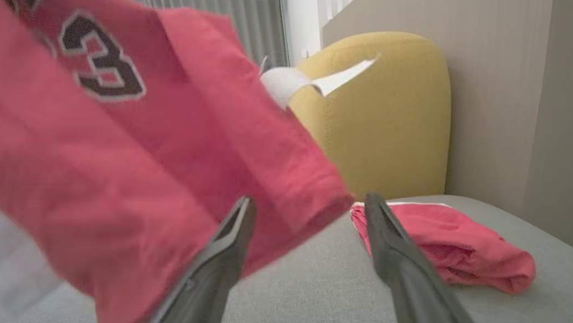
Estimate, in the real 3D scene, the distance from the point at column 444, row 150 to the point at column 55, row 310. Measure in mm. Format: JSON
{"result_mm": 716}

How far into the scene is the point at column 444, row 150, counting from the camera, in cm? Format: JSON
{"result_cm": 59.6}

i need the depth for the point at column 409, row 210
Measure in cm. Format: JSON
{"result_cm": 36.2}

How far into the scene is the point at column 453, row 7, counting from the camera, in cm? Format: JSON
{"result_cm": 57.2}

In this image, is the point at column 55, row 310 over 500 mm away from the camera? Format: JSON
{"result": false}

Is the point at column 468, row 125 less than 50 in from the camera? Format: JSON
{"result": true}

